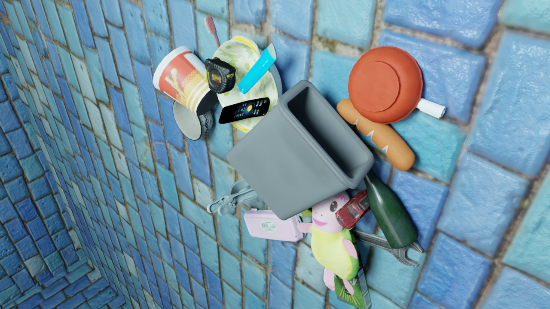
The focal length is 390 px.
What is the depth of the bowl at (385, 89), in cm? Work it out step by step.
Opposite edges: (386, 45), (386, 124)
Real size parallel to the image plane: about 12.2 cm
Apparent size = 124 - 45 = 79 px
Distance = focal length * real size / apparent size = 390 * 12.2 / 79 = 60.2 cm
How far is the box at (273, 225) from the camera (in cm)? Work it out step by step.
Opposite edges: (246, 226), (303, 233)
Real size parallel to the image plane: about 14.7 cm
Apparent size = sqrt((303 - 246)^2 + (233 - 226)^2) = 57 px
Distance = focal length * real size / apparent size = 390 * 14.7 / 57 = 100.6 cm
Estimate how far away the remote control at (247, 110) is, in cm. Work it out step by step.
Opposite edges: (220, 115), (269, 105)
Real size parallel to the image plane: about 10.2 cm
Apparent size = sqrt((269 - 220)^2 + (115 - 105)^2) = 50 px
Distance = focal length * real size / apparent size = 390 * 10.2 / 50 = 79.6 cm
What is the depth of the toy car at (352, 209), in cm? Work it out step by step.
Opposite edges: (337, 221), (367, 193)
Real size parallel to the image plane: about 7.8 cm
Apparent size = sqrt((367 - 337)^2 + (221 - 193)^2) = 41 px
Distance = focal length * real size / apparent size = 390 * 7.8 / 41 = 74.2 cm
